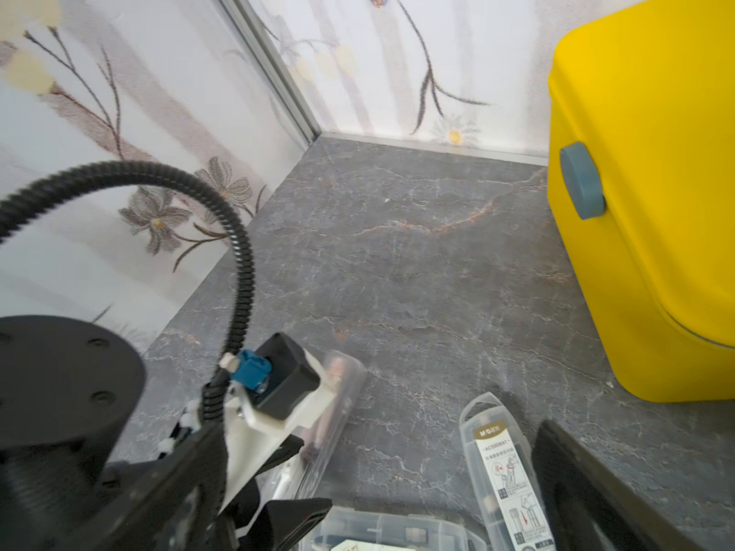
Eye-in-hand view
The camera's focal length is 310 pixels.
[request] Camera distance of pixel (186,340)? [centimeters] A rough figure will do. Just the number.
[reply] 46
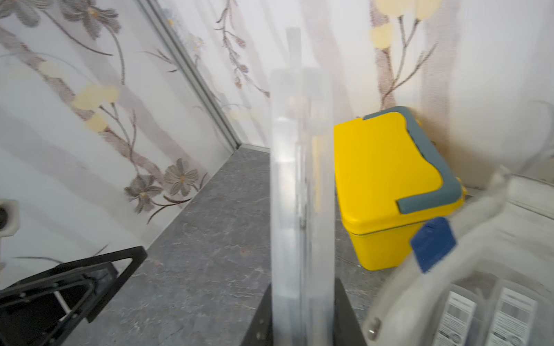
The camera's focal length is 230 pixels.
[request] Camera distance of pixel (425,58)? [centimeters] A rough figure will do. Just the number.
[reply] 35
